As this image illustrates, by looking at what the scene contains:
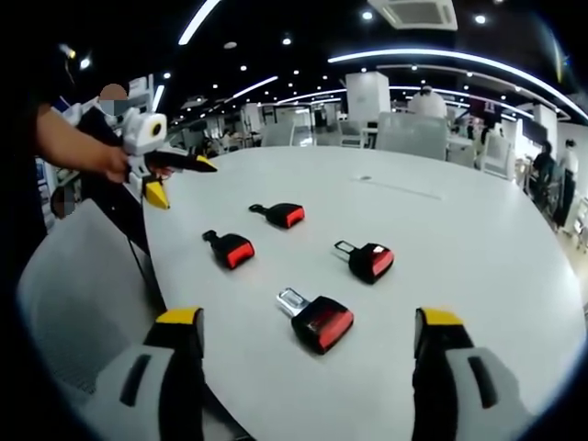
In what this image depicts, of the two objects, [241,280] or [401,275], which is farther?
[241,280]

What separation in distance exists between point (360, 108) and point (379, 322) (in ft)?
17.375

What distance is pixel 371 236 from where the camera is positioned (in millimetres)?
317

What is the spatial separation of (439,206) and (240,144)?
19.829 feet

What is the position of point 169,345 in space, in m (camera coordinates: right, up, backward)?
(-0.081, -0.075, -0.082)

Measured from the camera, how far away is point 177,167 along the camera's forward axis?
11.63 inches

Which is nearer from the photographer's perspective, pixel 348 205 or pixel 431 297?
pixel 431 297

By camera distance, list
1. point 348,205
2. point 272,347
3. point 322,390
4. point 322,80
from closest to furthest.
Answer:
point 322,390 < point 272,347 < point 348,205 < point 322,80

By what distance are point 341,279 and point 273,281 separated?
0.091 m

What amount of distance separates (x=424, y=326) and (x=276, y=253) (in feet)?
0.799

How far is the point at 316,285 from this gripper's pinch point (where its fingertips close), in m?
0.116

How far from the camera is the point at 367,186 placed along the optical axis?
53.2cm

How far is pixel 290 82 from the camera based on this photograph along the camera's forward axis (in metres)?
5.126

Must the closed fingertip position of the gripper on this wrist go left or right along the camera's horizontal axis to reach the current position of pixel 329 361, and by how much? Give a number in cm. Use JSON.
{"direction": "right", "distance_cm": 2.3}

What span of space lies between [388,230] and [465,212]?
24.8cm

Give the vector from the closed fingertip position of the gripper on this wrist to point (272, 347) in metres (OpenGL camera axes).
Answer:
(-0.033, -0.064, -0.043)

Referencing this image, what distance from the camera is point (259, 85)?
16.568 ft

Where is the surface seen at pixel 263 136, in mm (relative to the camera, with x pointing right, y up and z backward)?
(-394, 931, -1872)

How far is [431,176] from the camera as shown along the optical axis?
58.8 centimetres

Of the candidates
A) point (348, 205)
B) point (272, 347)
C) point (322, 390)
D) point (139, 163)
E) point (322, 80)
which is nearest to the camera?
point (322, 390)

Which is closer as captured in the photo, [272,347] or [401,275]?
[272,347]

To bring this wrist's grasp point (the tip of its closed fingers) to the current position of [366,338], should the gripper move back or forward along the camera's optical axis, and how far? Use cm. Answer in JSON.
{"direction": "forward", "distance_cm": 4.0}

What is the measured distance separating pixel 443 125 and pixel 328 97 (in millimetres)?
6046

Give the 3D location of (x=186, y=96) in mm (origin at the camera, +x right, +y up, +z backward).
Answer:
(-3510, 3950, -4250)

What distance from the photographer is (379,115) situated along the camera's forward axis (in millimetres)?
1045

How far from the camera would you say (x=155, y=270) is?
0.940 feet

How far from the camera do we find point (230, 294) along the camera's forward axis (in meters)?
0.237
